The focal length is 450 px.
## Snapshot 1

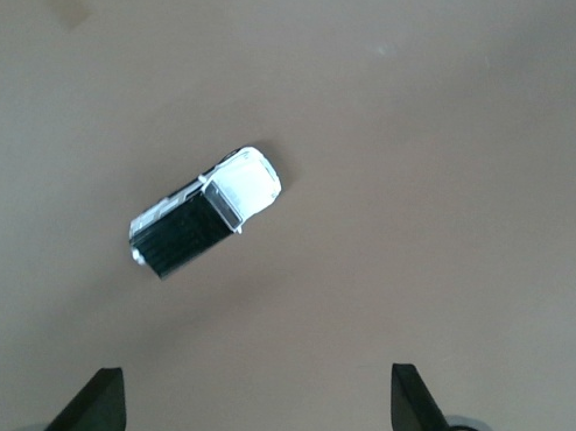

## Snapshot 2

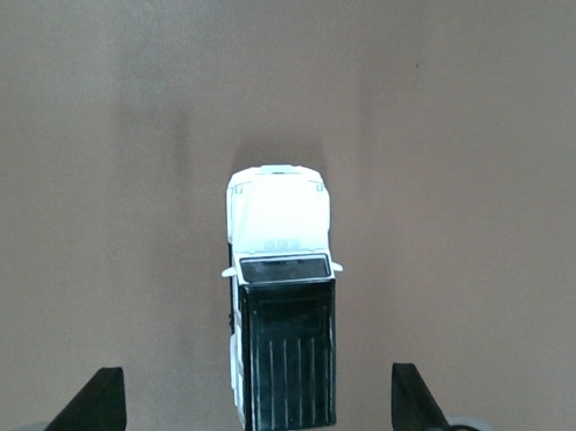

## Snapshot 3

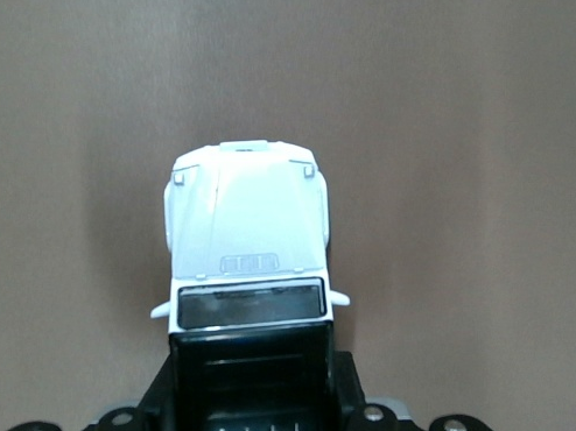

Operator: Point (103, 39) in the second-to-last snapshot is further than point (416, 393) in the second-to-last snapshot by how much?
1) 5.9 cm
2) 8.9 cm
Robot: 2) 8.9 cm
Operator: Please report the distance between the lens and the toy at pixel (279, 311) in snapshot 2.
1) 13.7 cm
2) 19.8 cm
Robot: 2) 19.8 cm
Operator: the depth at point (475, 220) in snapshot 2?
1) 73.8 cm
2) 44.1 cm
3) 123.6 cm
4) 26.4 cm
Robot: 4) 26.4 cm
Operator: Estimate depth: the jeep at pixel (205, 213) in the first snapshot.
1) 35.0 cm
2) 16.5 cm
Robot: 1) 35.0 cm
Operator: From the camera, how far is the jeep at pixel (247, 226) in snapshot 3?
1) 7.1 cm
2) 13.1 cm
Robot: 2) 13.1 cm
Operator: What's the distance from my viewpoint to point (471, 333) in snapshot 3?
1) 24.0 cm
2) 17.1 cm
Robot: 2) 17.1 cm
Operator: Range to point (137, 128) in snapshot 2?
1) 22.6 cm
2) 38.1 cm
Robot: 1) 22.6 cm
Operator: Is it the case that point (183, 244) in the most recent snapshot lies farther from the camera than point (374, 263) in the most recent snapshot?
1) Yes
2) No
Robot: 2) No
